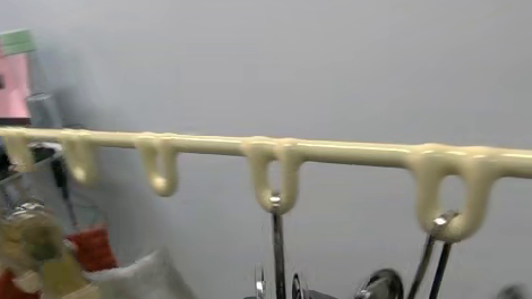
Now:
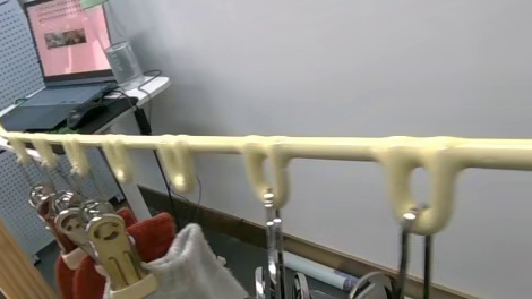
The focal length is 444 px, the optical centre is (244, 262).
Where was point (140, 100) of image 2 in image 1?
[59, 151]
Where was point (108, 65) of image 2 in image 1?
[26, 113]
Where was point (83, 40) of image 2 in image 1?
[0, 86]
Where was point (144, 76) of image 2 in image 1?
[64, 129]
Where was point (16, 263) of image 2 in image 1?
out of view
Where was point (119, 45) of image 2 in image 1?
[40, 96]
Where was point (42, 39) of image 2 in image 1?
out of view
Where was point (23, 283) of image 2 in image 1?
out of view
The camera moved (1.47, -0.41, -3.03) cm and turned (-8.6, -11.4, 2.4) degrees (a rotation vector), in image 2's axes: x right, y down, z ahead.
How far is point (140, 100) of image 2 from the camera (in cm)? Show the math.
Match in image 1: (59, 151)
Lens distortion: small
Corrected for the turn = (59, 151) rotated by (8.6, 11.4, -2.4) degrees = (144, 92)
Disparity in y = 92 - 100 = -8 px, too small to triangulate
Depth: about 106.6 cm
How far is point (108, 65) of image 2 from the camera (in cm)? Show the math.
Match in image 1: (26, 113)
Lens distortion: small
Corrected for the turn = (26, 113) rotated by (8.6, 11.4, -2.4) degrees = (111, 57)
Disparity in y = 57 - 65 = -8 px, too small to triangulate
Depth: about 118.2 cm
